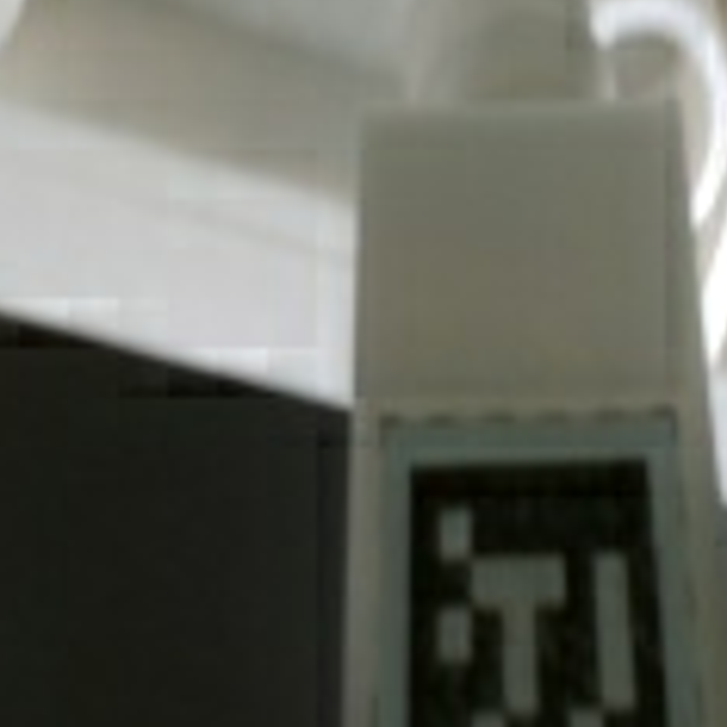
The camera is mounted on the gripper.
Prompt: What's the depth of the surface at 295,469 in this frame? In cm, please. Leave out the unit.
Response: 23.9

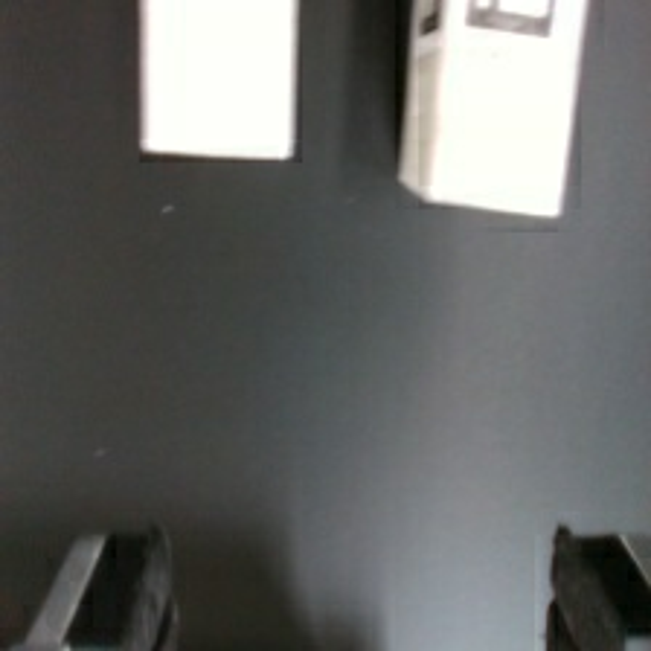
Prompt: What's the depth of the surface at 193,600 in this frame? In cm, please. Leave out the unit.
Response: 14.8

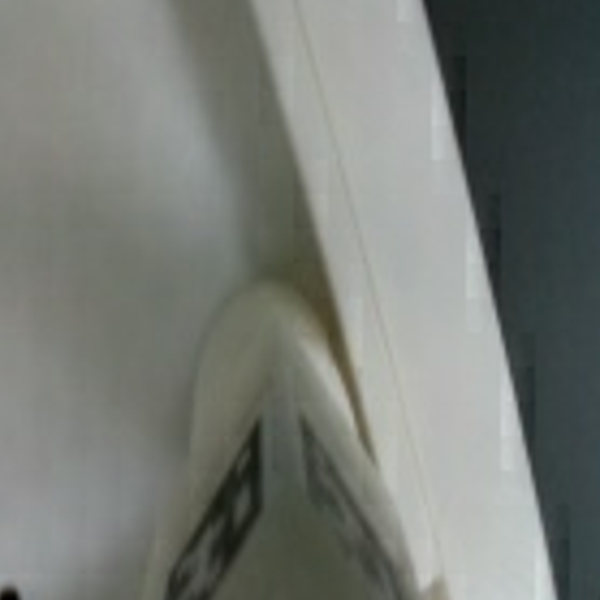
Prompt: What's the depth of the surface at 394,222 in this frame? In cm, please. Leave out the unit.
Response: 12.6

